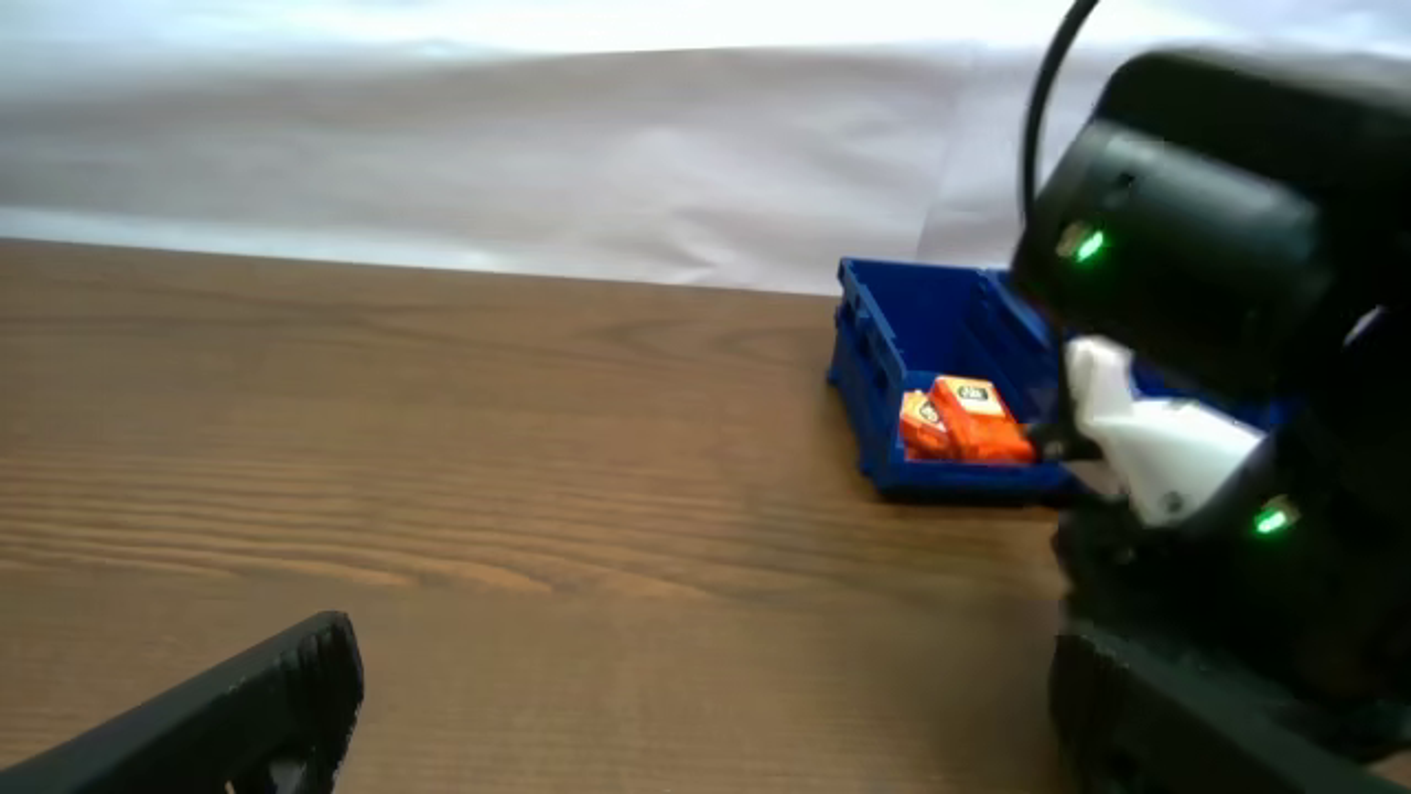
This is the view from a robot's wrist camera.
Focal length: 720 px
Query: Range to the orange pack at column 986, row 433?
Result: Roughly 37.8 cm from the viewpoint.
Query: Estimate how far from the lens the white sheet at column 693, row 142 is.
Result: 53.6 cm, roughly.
